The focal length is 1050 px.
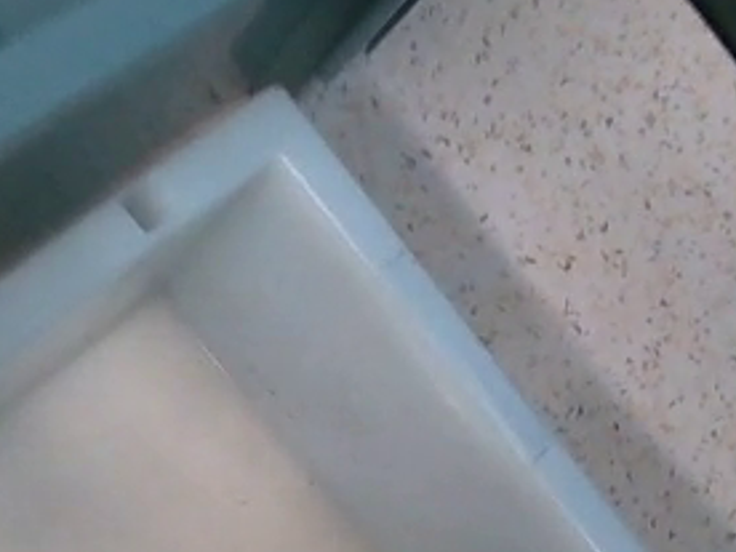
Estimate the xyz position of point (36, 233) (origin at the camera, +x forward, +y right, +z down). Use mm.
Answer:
(163, -51, -6)

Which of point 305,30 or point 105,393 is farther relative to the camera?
point 105,393

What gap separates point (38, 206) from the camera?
0.155 metres

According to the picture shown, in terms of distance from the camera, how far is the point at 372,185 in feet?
0.941

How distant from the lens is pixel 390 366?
19.6 cm

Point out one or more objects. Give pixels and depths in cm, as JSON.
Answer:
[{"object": "white bin", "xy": [404, 388], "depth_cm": 19.8}]

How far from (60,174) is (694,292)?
0.761 feet

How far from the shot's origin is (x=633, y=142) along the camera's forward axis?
0.336 metres

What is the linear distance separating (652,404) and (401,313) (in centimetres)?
14.8

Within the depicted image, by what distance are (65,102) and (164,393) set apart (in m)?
0.124

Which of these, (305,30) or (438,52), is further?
(438,52)

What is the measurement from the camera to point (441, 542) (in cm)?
22.0

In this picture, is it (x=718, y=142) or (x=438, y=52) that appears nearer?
(x=438, y=52)

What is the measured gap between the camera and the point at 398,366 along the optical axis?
195mm

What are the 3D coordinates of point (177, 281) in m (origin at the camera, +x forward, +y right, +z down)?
(0.236, -0.043, 0.002)

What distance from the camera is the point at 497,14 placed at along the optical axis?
0.325 m

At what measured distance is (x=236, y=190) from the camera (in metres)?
0.179

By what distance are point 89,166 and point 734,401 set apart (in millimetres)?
235
